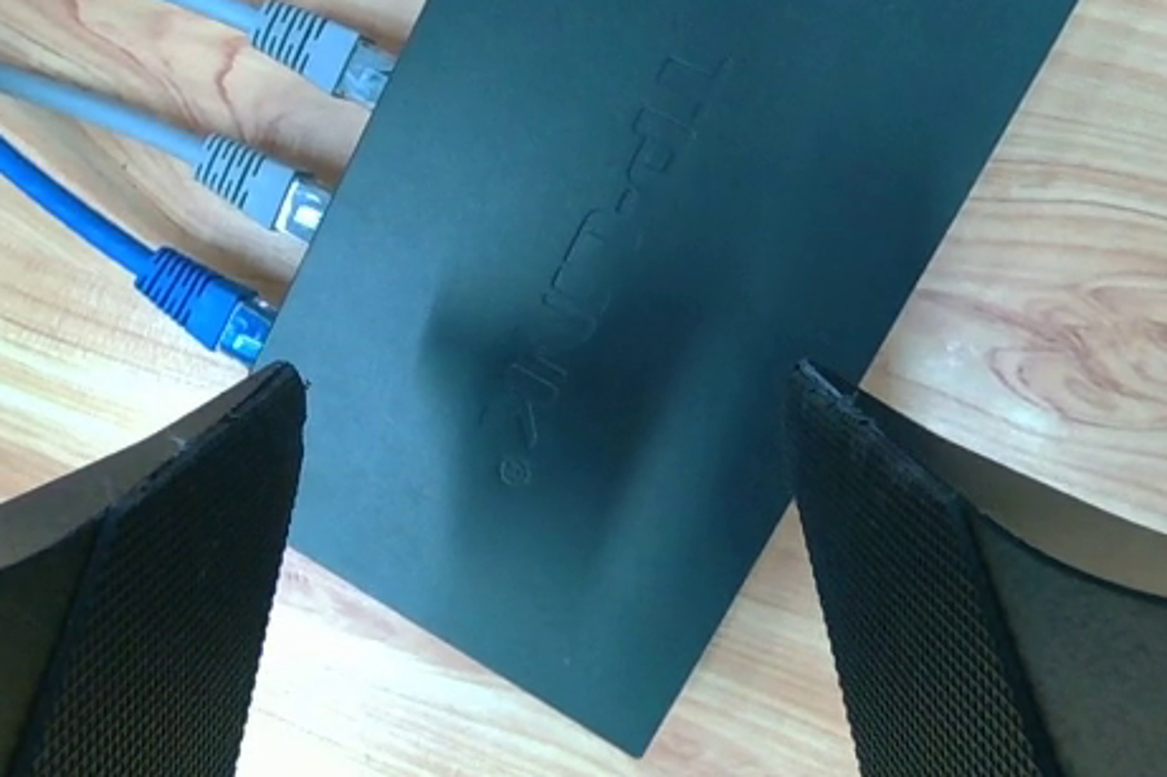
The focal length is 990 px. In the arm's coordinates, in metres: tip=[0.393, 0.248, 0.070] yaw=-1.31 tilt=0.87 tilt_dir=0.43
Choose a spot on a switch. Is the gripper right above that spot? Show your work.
Switch: at (661, 221)
Where the gripper would land: (572, 379)
Offset right in the picture: about 0.016 m
Offset up in the picture: about 0.028 m
Picture right, in the arm's axes = (cos(yaw), sin(yaw)) = (cos(-1.31), sin(-1.31)) = (0.258, -0.966)
Picture up, in the arm's axes = (-sin(yaw), cos(yaw)) = (0.966, 0.258)
Move = offset right * picture right + offset up * picture up = 0.016 * (0.258, -0.966) + 0.028 * (0.966, 0.258) = (0.031, -0.008) m
New position = tip + move = (0.393, 0.248) + (0.031, -0.008) = (0.424, 0.240) m
Distance to move = sqrt(0.031^2 + (-0.008)^2) = 0.032 m
Lined up (within 0.02 m)? 0.032 >= 0.02, so no
